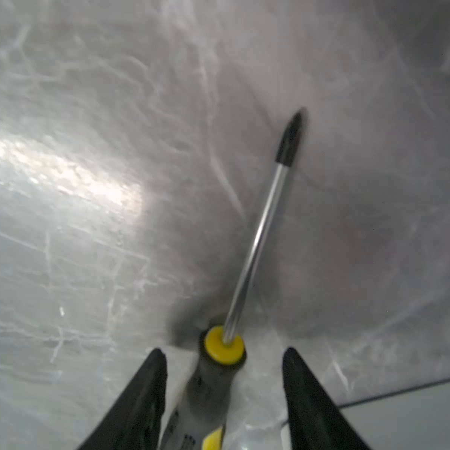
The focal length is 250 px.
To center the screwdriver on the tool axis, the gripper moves one centimetre to the left and one centimetre down.
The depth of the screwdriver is nine centimetres.
